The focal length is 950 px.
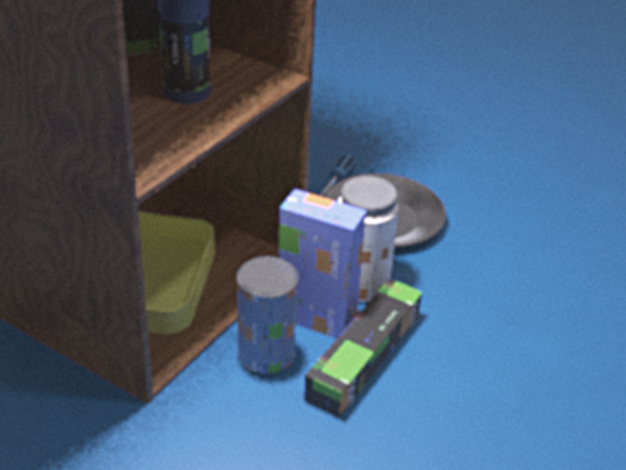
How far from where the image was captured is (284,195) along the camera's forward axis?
119.8cm

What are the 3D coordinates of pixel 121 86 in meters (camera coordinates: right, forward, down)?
(-0.163, 0.803, -0.126)

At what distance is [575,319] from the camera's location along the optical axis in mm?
1178

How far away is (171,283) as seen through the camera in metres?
1.18

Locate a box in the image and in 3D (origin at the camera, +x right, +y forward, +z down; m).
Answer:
(362, 348), at (0.054, 1.065, 0.125)

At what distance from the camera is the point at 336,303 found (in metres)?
1.10

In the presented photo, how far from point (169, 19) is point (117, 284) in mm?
274

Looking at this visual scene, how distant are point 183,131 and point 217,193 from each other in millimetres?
295

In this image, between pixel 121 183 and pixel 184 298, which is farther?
pixel 184 298

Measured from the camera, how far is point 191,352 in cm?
109.5

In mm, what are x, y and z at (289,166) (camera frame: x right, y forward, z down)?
(-29, 1167, -84)

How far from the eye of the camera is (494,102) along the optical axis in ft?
5.24

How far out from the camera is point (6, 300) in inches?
43.47

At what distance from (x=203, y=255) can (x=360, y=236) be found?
22.1cm

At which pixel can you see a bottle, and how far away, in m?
[184, 30], 0.968 m

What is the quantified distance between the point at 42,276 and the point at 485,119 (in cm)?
80.9

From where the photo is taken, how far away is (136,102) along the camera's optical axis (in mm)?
1020
